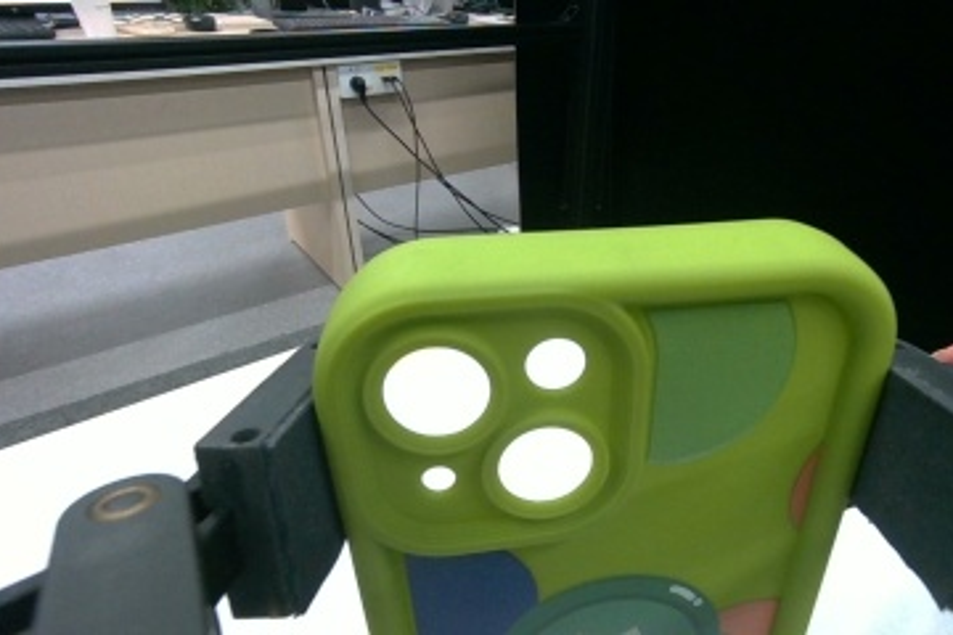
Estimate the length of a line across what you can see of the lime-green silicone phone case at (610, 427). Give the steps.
Physical size ≈ 7.7 cm
Edges: (321, 427), (866, 427)
Size in pixels = 866 - 321 = 545 px
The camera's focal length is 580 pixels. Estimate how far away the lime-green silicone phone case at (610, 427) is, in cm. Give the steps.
Depth = focal length × physical size / size in pixels = 580 × 7.7 / 545 = 8.2 cm
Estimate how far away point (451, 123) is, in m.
1.694
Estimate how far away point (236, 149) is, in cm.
140.0
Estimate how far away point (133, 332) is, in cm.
160.6
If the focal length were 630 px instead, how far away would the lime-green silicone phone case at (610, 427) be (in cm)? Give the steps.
Depth = focal length × physical size / size in pixels = 630 × 7.7 / 545 = 8.9 cm
